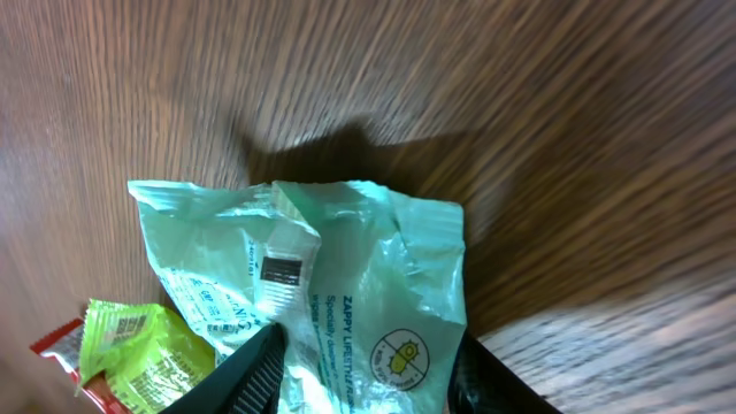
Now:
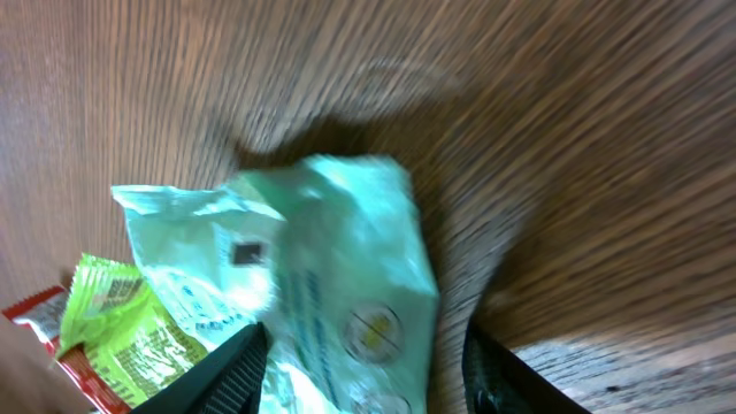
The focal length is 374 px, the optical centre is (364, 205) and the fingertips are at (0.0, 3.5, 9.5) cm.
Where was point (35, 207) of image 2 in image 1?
[51, 250]
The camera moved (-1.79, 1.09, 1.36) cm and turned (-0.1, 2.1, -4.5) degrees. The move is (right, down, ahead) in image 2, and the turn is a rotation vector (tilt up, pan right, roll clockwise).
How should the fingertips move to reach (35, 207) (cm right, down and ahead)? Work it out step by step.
In image 1: (51, 250)
Lens distortion: small
Without the rotation = (51, 250) rotated by (0.1, -2.1, 4.5) degrees = (24, 225)
Shift in y = 225 - 207 = 18 px
Pixels from centre = 225 - 205 = 20 px
Depth = (focal length * move down - pixels from centre * move ahead) / shift = (374 * 1.09 - 20 * 1.36) / 18 = (407.66 - 27.2) / 18 = 380.46 / 18 = 21.1 cm
Right of the camera ≈ -18.8 cm
Down from the camera ≈ 0.1 cm
Offset = (right, down, depth) - fingertips = (-18.8, 0.1, 21.1) - (0.0, 3.5, 9.5) = (-18.8, -3.4, 11.6) cm
Between the fingers? no
